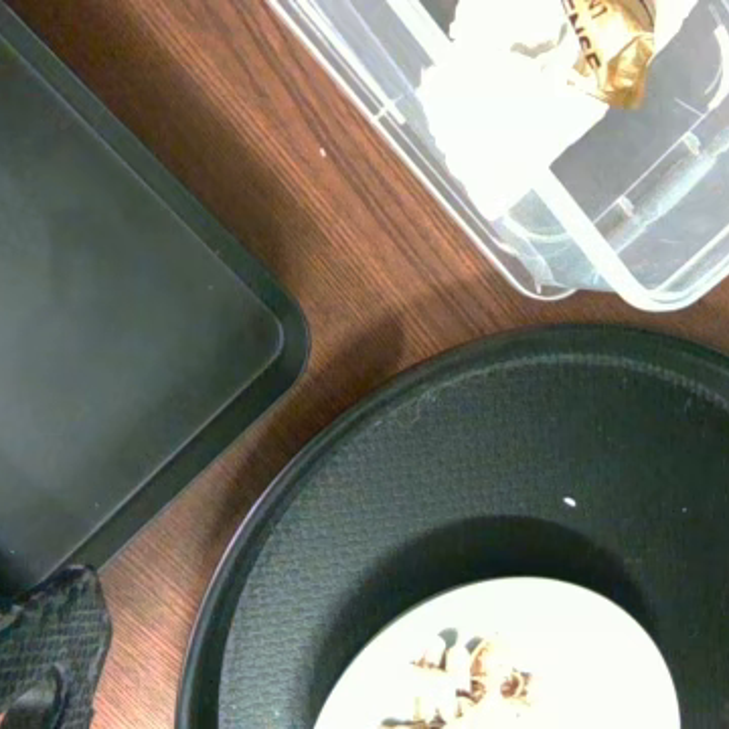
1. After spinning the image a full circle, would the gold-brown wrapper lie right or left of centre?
Right
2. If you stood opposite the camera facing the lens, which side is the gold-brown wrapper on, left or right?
Left
